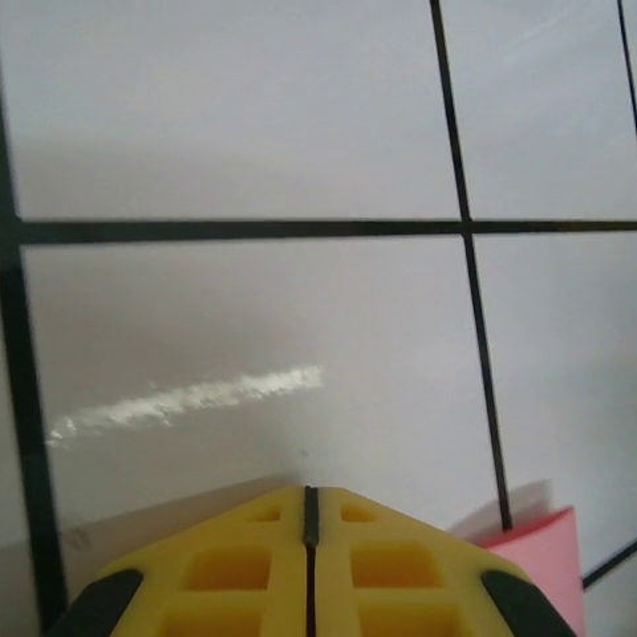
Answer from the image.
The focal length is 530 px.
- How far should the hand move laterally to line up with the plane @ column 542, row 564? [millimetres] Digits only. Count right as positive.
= +56
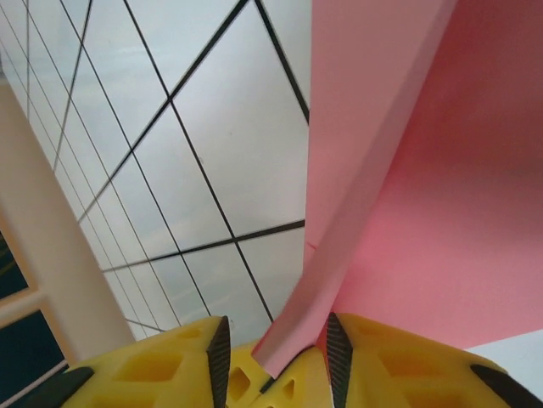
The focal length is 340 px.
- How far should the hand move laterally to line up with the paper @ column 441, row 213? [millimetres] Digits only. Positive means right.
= +55
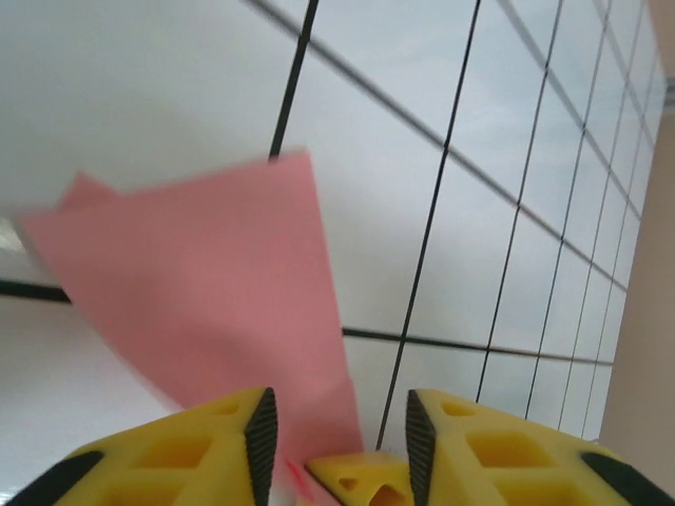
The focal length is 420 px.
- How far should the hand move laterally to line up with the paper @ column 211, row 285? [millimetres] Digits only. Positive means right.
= -41
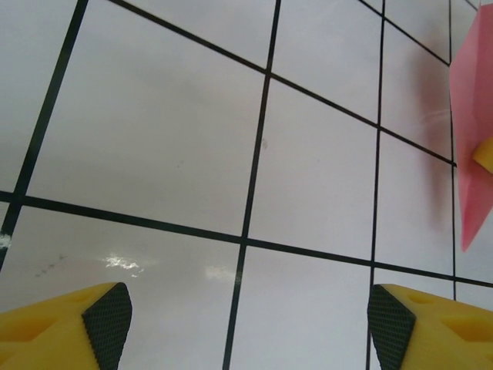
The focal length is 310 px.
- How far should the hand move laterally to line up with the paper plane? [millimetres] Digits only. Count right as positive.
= +168
